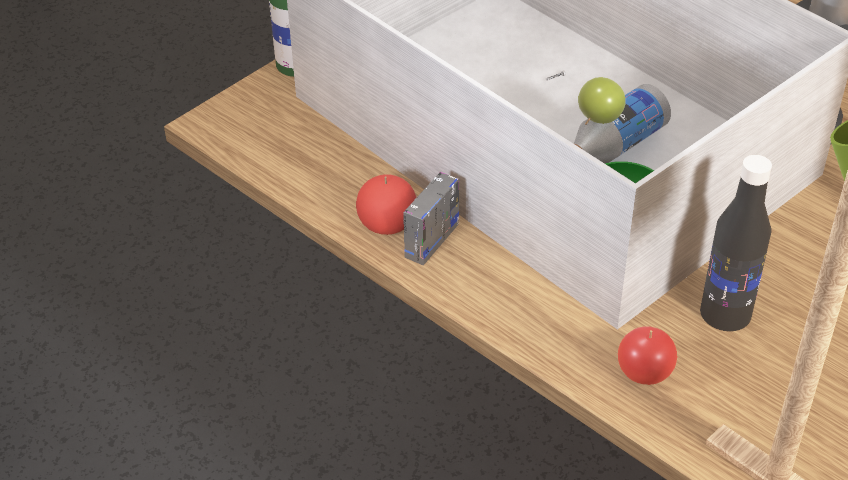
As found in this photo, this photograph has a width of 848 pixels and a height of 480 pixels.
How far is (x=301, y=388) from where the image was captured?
235.6 centimetres

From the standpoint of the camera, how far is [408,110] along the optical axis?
1.69 m

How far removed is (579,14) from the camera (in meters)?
1.97

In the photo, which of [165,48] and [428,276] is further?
[165,48]

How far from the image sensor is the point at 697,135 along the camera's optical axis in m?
1.83

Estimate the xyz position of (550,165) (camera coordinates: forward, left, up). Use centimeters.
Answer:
(152.1, -14.2, 8.4)

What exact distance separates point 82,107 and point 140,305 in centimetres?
62.5

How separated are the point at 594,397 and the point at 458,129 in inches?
14.27

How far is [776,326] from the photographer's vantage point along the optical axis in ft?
5.18

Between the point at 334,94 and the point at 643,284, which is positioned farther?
the point at 334,94

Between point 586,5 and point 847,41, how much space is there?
44.6 centimetres

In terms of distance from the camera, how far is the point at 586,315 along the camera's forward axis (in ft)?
5.24

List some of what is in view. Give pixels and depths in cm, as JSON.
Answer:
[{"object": "bottle", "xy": [738, 251], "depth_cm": 148.7}]

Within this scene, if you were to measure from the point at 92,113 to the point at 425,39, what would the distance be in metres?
1.17

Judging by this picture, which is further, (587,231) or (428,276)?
(428,276)

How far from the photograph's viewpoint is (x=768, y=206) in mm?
1700

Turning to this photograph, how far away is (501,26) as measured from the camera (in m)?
2.01

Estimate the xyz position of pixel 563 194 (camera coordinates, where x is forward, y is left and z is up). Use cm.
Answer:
(153.0, -15.7, 5.1)
